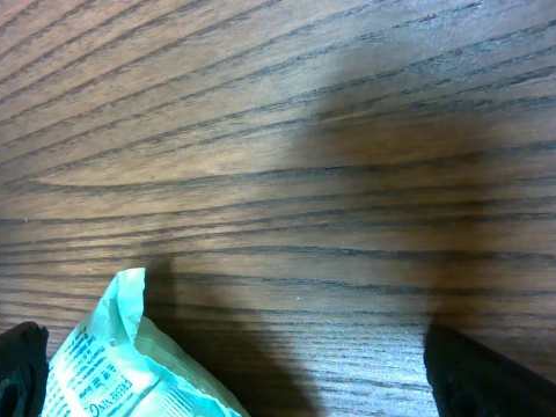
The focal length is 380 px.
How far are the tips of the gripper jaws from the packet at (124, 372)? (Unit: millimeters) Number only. 37
